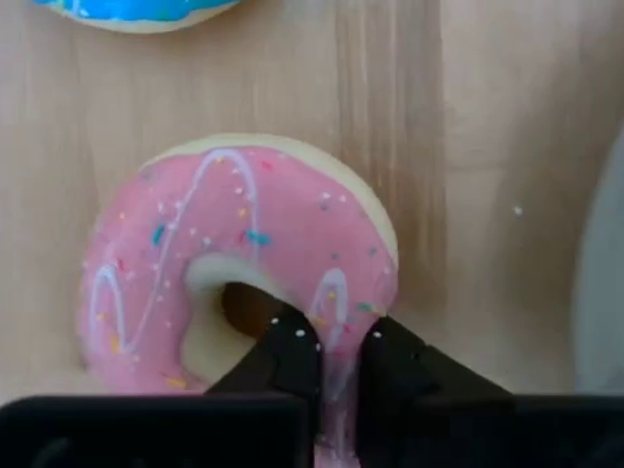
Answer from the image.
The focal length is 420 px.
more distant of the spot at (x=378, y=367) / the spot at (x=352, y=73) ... spot at (x=352, y=73)
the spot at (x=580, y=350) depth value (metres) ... 0.104
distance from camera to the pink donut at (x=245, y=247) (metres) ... 0.090
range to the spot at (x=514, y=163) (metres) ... 0.100
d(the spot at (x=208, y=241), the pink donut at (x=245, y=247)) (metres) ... 0.009
